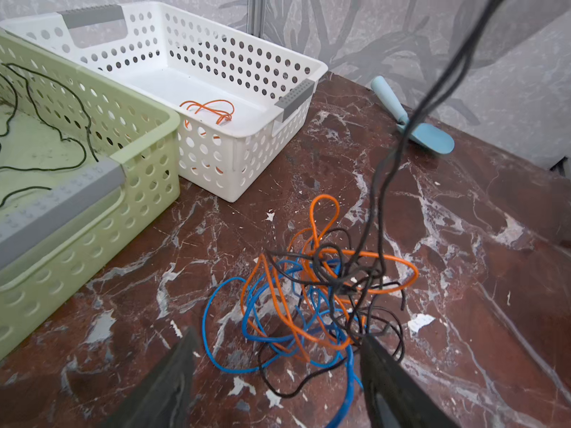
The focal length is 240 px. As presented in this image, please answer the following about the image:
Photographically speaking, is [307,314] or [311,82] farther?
[311,82]

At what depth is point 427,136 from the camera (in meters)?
0.395

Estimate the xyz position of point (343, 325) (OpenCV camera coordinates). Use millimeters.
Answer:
(45, 82, 190)

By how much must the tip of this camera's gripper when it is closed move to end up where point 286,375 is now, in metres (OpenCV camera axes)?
(0.003, 0.053, 0.068)

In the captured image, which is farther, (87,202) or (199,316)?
(199,316)

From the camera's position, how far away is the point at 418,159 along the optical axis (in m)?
0.368

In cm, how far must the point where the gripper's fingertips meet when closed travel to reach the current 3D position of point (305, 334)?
7.4

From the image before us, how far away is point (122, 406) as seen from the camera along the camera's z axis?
62 mm

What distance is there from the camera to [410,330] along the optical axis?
0.657ft

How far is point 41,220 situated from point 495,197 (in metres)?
0.468

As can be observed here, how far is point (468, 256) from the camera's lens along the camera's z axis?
26.2cm

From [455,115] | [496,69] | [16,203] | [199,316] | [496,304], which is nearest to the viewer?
[199,316]

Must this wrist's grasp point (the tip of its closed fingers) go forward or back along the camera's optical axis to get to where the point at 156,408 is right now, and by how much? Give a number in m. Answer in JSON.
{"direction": "back", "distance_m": 0.028}

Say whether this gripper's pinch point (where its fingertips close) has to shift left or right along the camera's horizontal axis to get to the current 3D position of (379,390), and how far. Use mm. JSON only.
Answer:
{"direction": "right", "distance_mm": 34}

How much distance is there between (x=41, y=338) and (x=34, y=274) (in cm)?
5.0

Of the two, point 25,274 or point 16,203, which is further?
point 16,203

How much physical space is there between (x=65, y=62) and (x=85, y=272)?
17.7cm

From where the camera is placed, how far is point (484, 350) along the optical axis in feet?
0.660

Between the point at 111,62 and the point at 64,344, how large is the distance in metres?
0.350

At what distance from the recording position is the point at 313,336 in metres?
0.182

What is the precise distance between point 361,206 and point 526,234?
209 mm

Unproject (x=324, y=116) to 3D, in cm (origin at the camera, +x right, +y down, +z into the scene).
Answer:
(6.4, -15.3, 40.3)

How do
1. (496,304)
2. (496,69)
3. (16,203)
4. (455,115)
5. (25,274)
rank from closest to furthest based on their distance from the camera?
(25,274) → (16,203) → (496,304) → (496,69) → (455,115)

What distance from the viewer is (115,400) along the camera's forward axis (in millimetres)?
139

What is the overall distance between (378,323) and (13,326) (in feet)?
0.799

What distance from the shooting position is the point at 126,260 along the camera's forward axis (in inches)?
7.53

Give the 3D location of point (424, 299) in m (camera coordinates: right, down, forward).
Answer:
(0.125, 0.072, 0.220)
